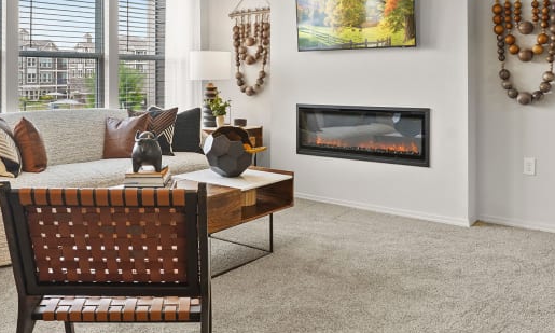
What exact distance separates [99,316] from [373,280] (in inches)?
71.0

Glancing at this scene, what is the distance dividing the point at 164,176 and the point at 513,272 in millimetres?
2003

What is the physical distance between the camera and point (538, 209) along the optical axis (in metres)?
4.34

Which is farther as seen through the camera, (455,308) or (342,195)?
(342,195)

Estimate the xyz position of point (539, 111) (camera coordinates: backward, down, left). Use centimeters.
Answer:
(-424, -40, -186)

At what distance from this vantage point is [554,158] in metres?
4.23

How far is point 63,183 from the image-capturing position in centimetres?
371

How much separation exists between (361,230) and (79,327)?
7.34 feet

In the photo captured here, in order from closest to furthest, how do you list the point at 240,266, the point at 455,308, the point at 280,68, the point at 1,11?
the point at 455,308 → the point at 240,266 → the point at 1,11 → the point at 280,68

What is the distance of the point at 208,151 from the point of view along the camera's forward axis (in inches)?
135

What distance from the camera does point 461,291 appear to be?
3.06 meters

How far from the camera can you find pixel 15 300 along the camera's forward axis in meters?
2.83

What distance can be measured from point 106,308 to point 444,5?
354 cm

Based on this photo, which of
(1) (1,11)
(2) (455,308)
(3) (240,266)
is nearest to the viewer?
(2) (455,308)

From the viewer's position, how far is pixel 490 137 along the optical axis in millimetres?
4484

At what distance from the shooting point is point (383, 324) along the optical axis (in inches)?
103

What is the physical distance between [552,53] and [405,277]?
1999mm

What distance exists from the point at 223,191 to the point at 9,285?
1.20m

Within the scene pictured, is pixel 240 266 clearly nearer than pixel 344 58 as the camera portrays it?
Yes

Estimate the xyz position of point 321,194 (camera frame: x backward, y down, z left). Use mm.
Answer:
(-5174, 237, -380)

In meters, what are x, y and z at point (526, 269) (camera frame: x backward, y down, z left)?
(-3.42, 0.57, -1.40)

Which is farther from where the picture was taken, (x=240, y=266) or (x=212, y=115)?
(x=212, y=115)

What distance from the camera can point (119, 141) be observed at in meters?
4.59
